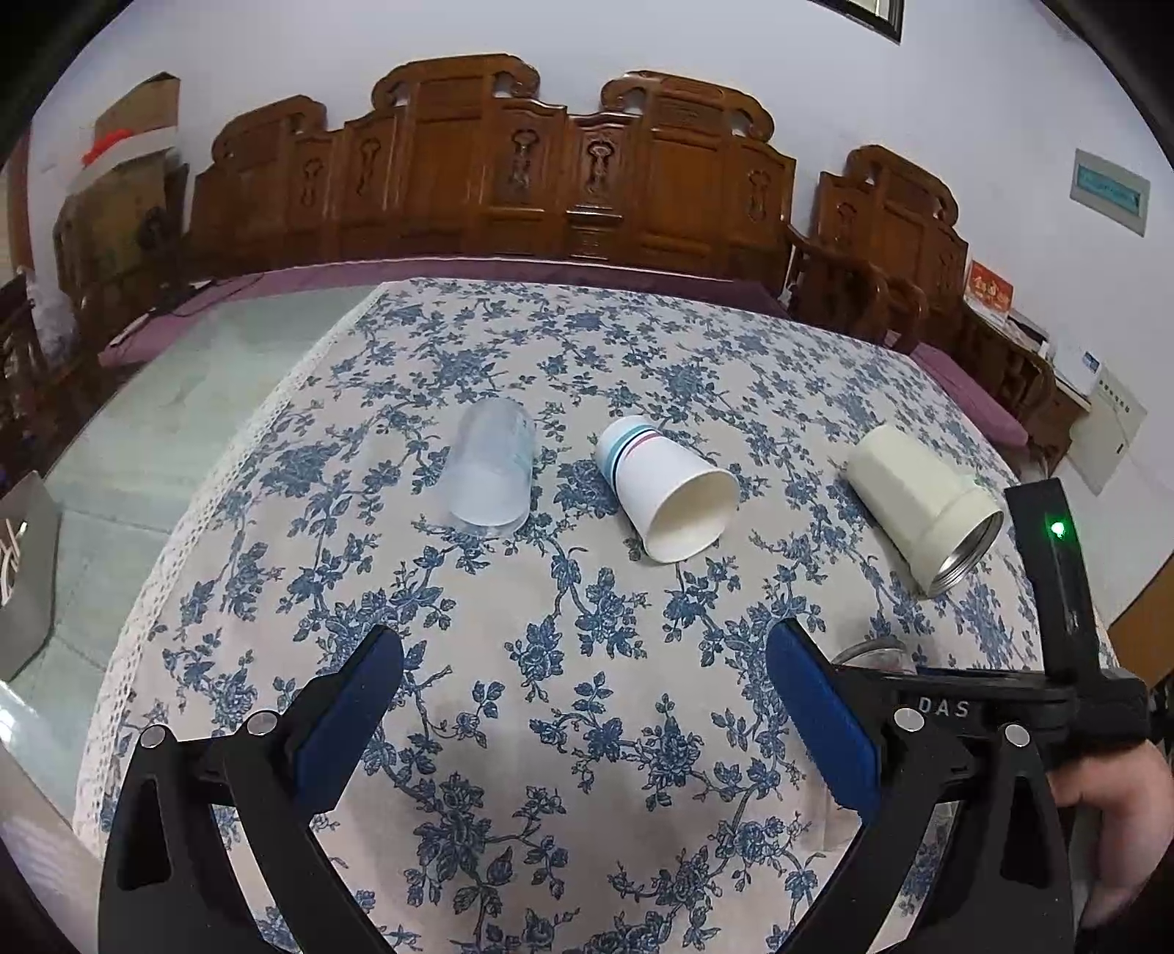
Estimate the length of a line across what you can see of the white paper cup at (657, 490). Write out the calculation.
Real span ≈ 5.7 cm
Opposite edges: (634, 528), (684, 447)
Span in pixels = √((684 − 634)² + (528 − 447)²) = 95 px
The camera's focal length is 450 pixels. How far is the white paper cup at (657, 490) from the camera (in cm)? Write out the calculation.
Distance from the camera = focal length × real span ÷ span in pixels = 450 × 5.7 ÷ 95 = 27.0 cm
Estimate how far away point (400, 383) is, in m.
0.40
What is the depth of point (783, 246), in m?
1.15
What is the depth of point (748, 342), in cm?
57.9
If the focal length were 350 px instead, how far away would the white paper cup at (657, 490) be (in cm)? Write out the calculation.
Distance from the camera = focal length × real span ÷ span in pixels = 350 × 5.7 ÷ 95 = 21.0 cm
